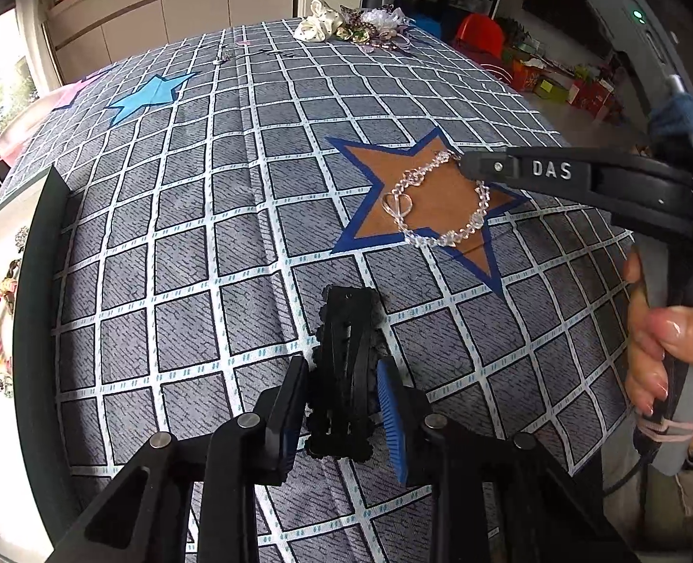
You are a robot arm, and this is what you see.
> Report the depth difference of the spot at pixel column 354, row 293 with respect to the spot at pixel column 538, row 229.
-4.7 centimeters
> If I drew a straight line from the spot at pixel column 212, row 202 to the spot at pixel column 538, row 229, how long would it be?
22.9 centimeters
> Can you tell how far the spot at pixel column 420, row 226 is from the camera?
17.3 centimeters
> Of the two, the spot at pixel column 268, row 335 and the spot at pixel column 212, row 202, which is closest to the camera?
the spot at pixel column 268, row 335
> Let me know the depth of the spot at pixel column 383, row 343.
13.7 centimeters
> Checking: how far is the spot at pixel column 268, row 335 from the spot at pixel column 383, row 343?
5.4 centimeters
